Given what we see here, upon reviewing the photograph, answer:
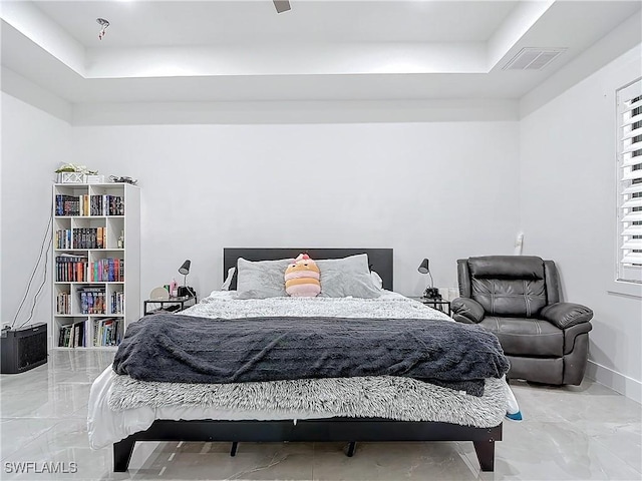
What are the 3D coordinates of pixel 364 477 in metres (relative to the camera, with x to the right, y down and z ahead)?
(0.20, 1.10, 2.03)

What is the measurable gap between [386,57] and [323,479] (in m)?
3.54

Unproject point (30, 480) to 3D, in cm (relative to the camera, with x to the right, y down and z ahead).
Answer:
(-134, 111, 202)

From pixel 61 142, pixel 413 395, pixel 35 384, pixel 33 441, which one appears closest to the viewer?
pixel 413 395

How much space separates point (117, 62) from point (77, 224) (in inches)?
69.5

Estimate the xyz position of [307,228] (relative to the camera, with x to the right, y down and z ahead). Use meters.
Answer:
(-0.15, -0.13, 4.80)

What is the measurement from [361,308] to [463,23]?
259 cm

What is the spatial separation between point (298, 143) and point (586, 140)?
2.74 m

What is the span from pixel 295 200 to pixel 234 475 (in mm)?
3167

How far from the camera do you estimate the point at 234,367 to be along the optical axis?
203 centimetres

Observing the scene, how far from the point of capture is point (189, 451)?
7.52 feet

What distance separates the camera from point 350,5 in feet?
11.4

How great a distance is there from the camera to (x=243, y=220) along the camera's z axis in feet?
15.8

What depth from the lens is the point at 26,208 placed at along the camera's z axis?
13.9ft

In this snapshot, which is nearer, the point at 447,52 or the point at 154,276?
the point at 447,52

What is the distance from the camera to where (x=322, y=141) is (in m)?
4.81

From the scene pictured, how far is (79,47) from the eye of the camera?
13.4 ft

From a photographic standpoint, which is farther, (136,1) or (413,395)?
(136,1)

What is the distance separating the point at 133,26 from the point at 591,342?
4.68 m

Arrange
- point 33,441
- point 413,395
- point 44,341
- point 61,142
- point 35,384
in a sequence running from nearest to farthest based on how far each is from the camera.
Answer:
point 413,395 → point 33,441 → point 35,384 → point 44,341 → point 61,142

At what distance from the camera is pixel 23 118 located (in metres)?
4.17

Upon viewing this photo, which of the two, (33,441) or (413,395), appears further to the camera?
(33,441)

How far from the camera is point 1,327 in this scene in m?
3.87
